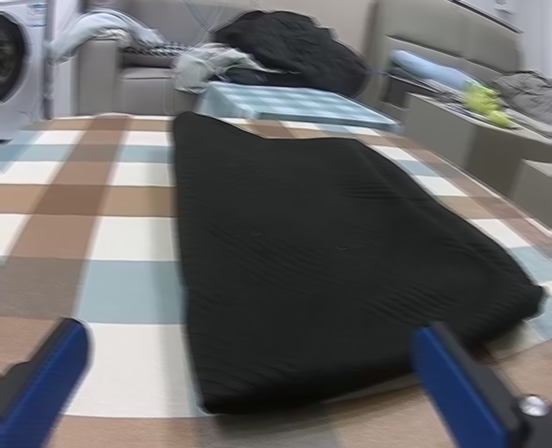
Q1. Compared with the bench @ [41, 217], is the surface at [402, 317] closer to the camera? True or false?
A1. True.

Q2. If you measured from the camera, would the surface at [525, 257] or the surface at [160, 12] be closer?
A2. It's the surface at [525, 257].

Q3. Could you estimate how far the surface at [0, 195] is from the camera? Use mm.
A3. Approximately 321 millimetres.

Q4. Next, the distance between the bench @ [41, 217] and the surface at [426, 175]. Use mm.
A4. It's about 528 millimetres.

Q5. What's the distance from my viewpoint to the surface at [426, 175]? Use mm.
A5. Looks like 577 millimetres.

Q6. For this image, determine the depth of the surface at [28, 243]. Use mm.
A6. 267 millimetres, roughly.

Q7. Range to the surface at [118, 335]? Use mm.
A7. Roughly 210 millimetres from the viewpoint.

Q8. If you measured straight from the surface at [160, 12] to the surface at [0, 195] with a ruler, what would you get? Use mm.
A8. Just about 2257 millimetres.

